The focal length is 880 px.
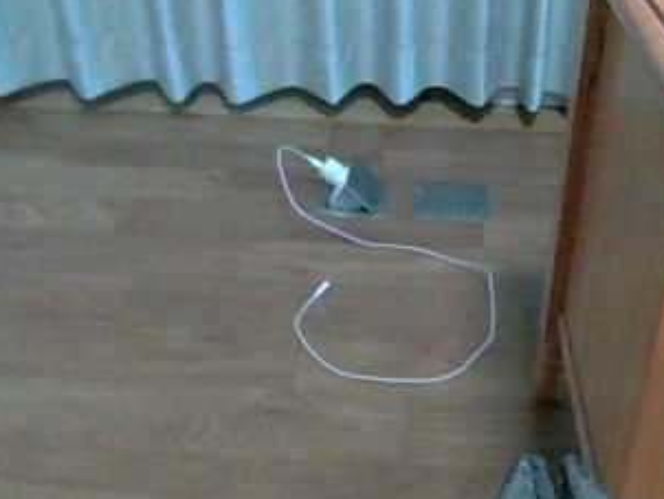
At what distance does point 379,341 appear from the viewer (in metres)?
1.087

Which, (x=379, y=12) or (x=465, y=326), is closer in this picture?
(x=465, y=326)

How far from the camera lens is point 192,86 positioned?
5.817 feet

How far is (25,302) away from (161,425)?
33.0cm

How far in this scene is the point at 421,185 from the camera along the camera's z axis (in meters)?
1.464

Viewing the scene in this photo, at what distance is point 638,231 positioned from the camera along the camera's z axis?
52.2 centimetres

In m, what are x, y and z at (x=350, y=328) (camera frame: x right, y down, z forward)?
(0.025, 0.101, 1.113)

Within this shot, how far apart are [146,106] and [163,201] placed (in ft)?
1.398

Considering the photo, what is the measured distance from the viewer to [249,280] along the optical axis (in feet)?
4.009

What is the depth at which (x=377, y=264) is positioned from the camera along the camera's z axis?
124.7 cm

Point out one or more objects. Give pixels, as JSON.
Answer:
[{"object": "thin white cable", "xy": [396, 381]}]

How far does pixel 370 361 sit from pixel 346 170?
47.3 cm

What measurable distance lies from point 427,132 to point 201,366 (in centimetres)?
77.4

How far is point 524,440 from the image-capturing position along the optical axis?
0.918 metres

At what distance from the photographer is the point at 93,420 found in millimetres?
984

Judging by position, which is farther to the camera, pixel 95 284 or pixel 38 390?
pixel 95 284

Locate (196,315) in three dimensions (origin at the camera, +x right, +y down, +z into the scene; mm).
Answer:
(-170, 86, 1151)
